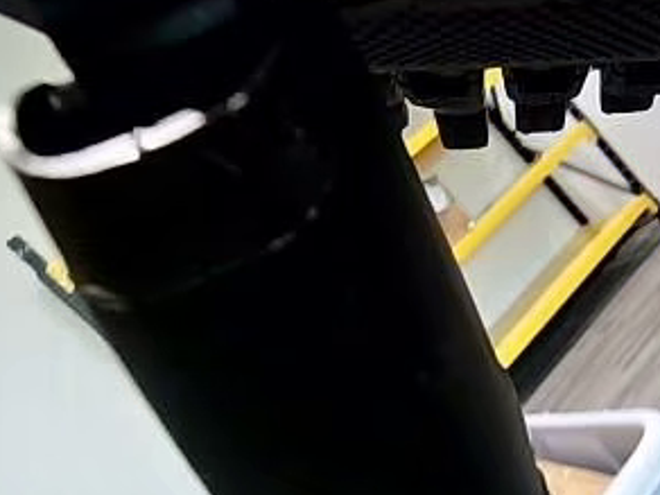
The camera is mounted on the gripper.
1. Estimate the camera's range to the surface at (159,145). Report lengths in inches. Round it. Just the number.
2
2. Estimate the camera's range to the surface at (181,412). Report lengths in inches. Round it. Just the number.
2
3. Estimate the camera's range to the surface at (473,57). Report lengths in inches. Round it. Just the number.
3
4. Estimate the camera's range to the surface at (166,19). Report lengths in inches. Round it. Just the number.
2
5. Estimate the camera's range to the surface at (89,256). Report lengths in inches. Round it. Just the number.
2
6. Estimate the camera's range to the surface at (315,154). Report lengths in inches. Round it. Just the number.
2
